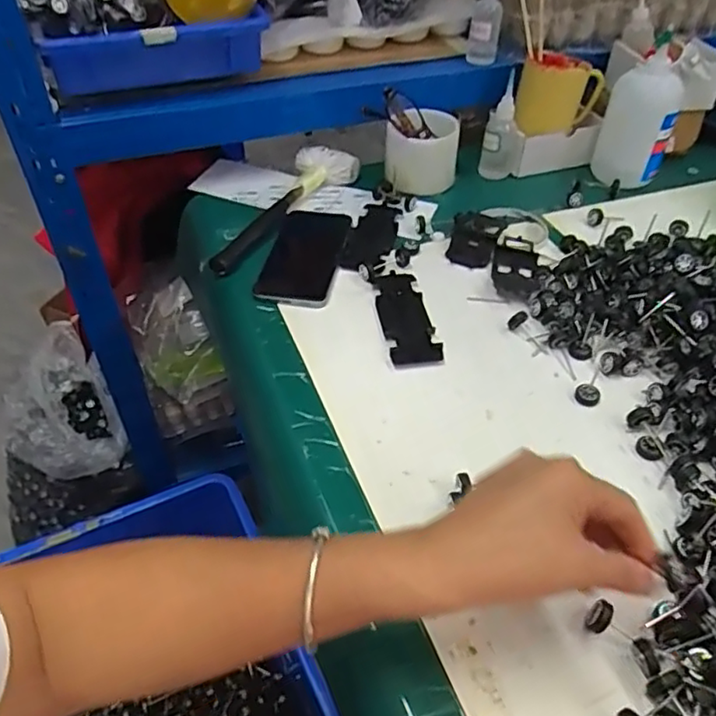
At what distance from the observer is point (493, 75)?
804mm

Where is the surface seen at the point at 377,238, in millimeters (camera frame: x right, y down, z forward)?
(21, -134, 689)

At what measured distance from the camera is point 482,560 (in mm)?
306

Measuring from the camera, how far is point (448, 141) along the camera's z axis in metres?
0.73

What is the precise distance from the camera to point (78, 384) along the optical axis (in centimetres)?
124.7

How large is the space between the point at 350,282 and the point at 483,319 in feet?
0.46

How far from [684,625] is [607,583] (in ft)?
0.31

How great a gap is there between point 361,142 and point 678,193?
24.31 inches

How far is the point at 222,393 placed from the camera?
39.66 inches

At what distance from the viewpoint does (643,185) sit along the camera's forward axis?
0.78 meters

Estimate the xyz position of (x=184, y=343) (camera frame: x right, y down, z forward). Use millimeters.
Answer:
(-252, -21, 888)

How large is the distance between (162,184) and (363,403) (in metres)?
0.57

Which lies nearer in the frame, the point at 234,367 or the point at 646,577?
the point at 646,577

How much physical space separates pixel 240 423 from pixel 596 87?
0.74m

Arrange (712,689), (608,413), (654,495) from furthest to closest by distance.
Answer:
(608,413), (654,495), (712,689)

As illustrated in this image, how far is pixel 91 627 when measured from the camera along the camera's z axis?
0.969 feet

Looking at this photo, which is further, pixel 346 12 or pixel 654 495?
pixel 346 12

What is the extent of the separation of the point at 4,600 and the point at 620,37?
3.037ft

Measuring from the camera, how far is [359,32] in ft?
2.59

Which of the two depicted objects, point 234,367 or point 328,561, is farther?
point 234,367

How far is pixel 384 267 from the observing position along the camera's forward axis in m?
0.64

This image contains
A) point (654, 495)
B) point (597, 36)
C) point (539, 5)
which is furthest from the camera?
point (597, 36)

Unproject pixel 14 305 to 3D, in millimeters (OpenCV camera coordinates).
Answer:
(-1002, -153, 1790)
